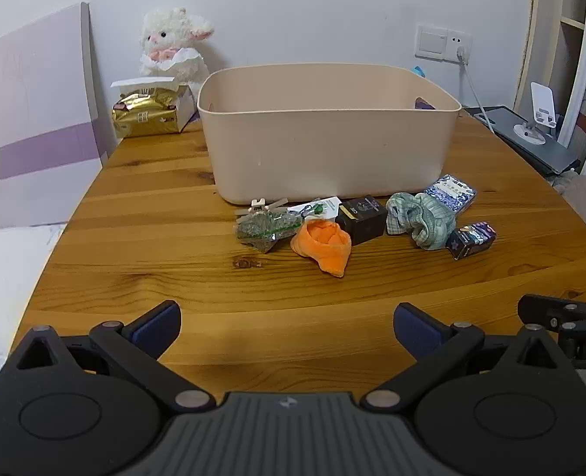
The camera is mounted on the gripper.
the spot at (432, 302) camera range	0.268 m
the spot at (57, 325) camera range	0.242 m
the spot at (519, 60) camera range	0.691 m
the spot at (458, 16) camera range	0.613 m
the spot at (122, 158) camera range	0.473 m
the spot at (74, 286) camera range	0.279 m
